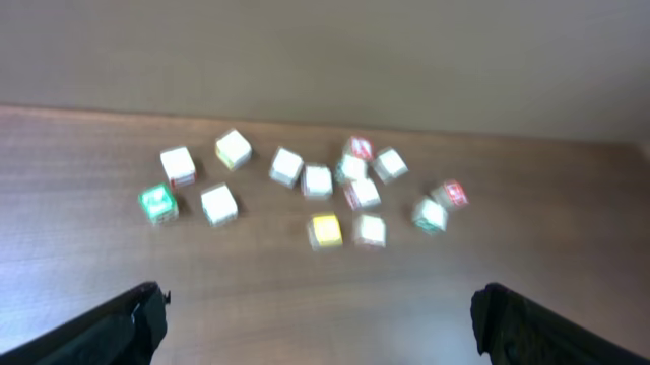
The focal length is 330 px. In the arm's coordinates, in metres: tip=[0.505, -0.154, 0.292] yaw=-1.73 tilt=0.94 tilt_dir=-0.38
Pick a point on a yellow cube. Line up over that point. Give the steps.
Yellow cube: at (323, 229)
Spot straight below the gripper: (241, 328)
Offset right in the image ≈ 0.079 m
Offset up in the image ≈ 0.109 m
Image right, in the arm's axes = (cos(yaw), sin(yaw)) = (cos(-1.73), sin(-1.73)) = (-0.159, -0.987)
Image up, in the arm's axes = (-sin(yaw), cos(yaw)) = (0.987, -0.159)
Move = offset right * image right + offset up * image up = 0.079 * (-0.159, -0.987) + 0.109 * (0.987, -0.159) = (0.095, -0.095) m
Target = tip + move = (0.505, -0.154) + (0.095, -0.095) = (0.600, -0.249) m
Distance to move = sqrt(0.095^2 + (-0.095)^2) = 0.134 m
Lined up to begin with (within 0.02 m)? 0.134 >= 0.02, so no
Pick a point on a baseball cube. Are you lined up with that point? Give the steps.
Baseball cube: at (234, 148)
Spot straight below the gripper: (241, 328)
Offset right in the image ≈ -0.036 m
Offset up in the image ≈ 0.197 m
Image right, in the arm's axes = (cos(yaw), sin(yaw)) = (cos(-1.73), sin(-1.73)) = (-0.159, -0.987)
Image up, in the arm's axes = (-sin(yaw), cos(yaw)) = (0.987, -0.159)
Move = offset right * image right + offset up * image up = -0.036 * (-0.159, -0.987) + 0.197 * (0.987, -0.159) = (0.200, 0.004) m
Target = tip + move = (0.505, -0.154) + (0.200, 0.004) = (0.705, -0.150) m
Distance to move = sqrt(0.200^2 + 0.004^2) = 0.200 m
Lined up (within 0.02 m)? 0.200 >= 0.02, so no
